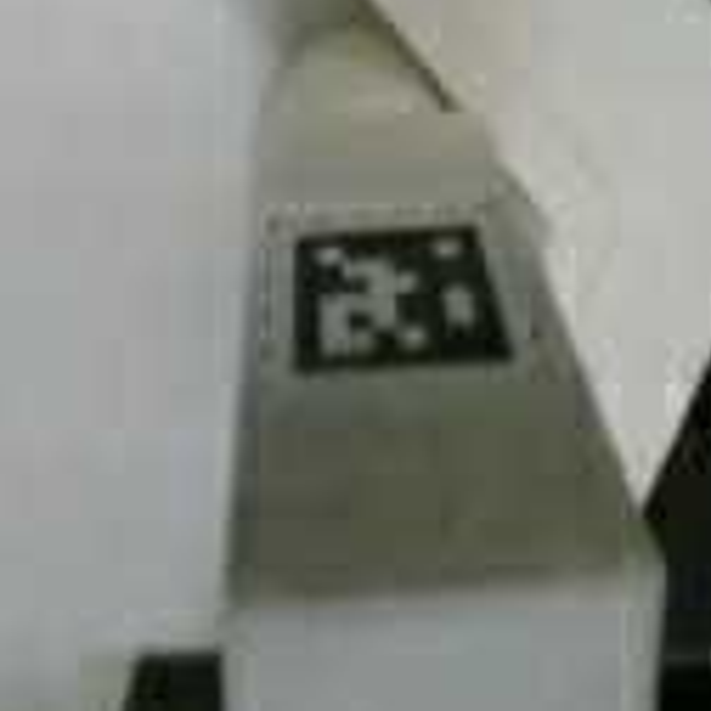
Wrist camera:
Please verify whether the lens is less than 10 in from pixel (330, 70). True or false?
true
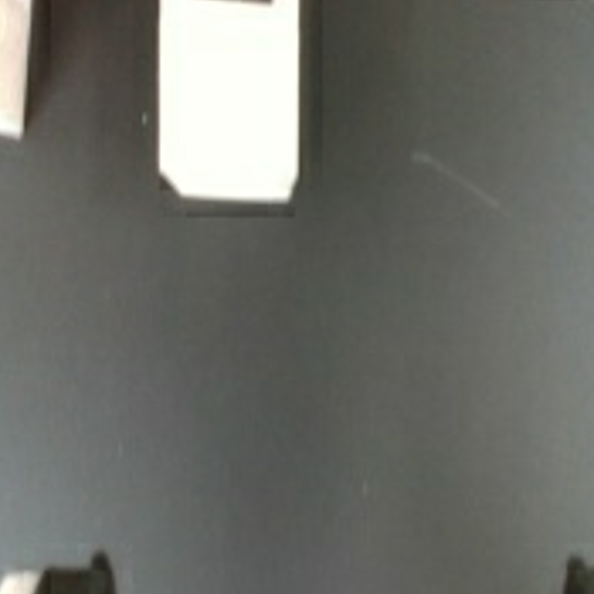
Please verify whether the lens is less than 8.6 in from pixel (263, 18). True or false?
true
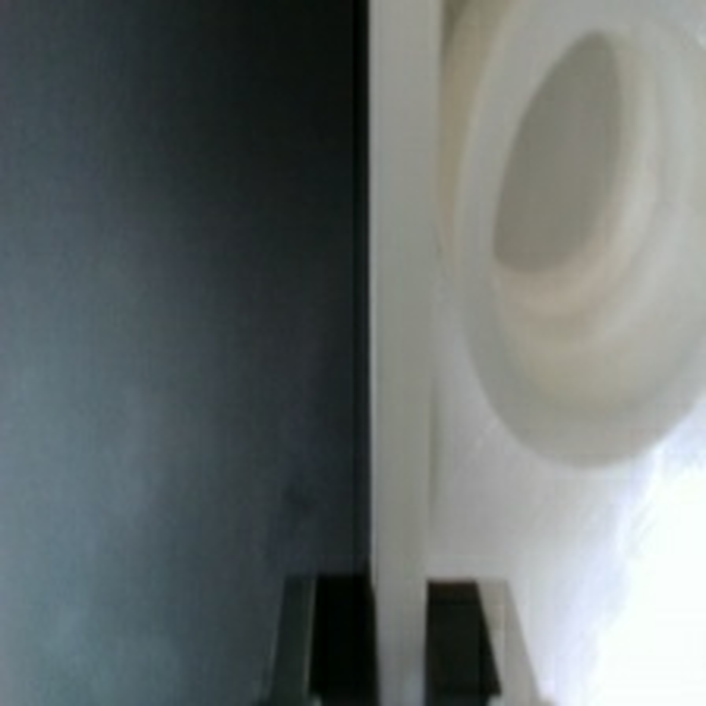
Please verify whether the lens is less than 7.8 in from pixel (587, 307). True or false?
true
